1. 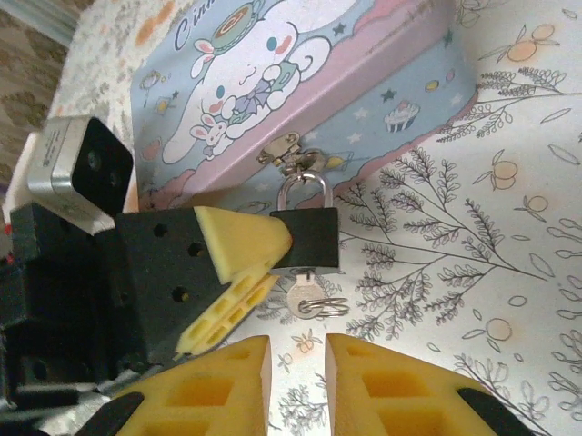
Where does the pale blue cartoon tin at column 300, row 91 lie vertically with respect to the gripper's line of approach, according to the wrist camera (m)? up: 0.057 m
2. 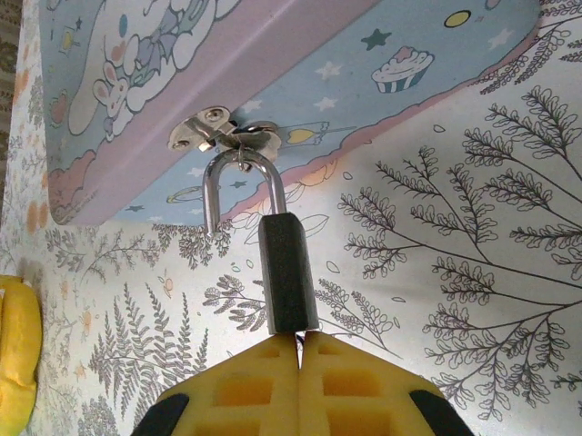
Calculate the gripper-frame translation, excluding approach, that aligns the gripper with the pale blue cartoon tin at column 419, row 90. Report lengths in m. right: 0.039 m, then up: 0.061 m
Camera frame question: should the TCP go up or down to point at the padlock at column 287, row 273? up
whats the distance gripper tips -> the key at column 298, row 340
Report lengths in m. approximately 0.008 m
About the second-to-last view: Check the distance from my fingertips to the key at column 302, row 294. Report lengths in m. approximately 0.059 m
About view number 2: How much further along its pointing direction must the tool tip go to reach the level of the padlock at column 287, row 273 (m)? approximately 0.007 m
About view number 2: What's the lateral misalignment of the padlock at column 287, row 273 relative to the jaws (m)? left: 0.003 m
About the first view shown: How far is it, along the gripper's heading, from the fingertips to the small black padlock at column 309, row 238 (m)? approximately 0.066 m
